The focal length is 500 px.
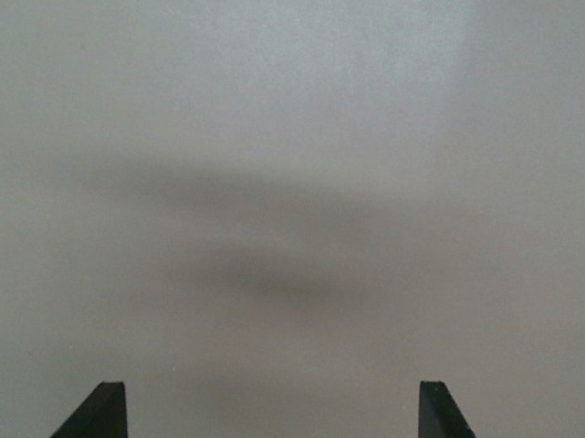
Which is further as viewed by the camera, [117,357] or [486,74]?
[117,357]

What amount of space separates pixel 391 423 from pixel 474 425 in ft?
0.28

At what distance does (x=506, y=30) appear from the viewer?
0.42 m

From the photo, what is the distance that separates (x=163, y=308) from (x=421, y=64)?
12.95 inches

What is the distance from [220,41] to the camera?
1.393 feet

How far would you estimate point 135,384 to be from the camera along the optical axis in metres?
0.51

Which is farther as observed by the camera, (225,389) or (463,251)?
(225,389)

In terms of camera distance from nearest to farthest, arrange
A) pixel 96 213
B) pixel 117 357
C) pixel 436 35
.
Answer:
pixel 436 35
pixel 96 213
pixel 117 357

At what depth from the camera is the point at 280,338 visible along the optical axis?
492 mm

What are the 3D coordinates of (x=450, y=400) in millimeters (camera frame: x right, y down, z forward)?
(43, 49, 134)

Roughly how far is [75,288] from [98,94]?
18.5 cm

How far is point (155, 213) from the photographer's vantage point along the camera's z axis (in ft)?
1.51

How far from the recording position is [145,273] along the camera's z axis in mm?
476

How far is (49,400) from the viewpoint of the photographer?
0.51m

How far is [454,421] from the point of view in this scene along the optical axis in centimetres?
12.3

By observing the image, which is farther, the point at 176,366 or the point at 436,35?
the point at 176,366

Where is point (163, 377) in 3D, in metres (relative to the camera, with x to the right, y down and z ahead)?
(-0.128, 0.158, 0.503)

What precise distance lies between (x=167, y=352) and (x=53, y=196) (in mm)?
184

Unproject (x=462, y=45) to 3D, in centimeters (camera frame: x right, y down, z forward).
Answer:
(14.8, -15.2, 42.4)

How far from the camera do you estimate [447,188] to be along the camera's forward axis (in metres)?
0.46

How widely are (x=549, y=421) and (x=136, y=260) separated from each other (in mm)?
452

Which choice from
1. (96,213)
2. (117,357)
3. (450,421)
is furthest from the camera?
(117,357)

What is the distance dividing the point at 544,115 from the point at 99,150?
0.40 m
